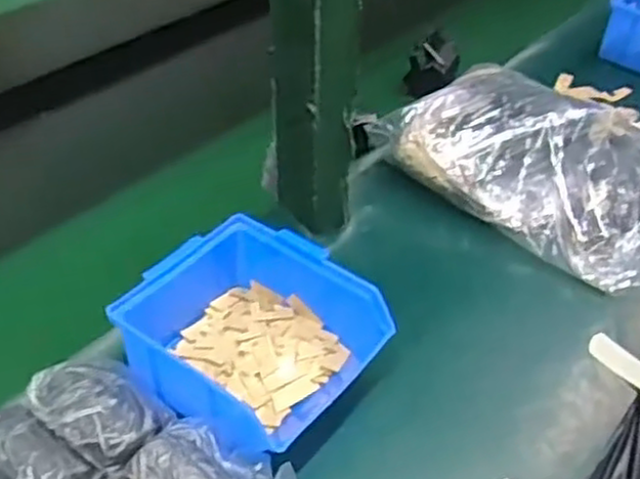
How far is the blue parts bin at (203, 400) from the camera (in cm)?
48.9
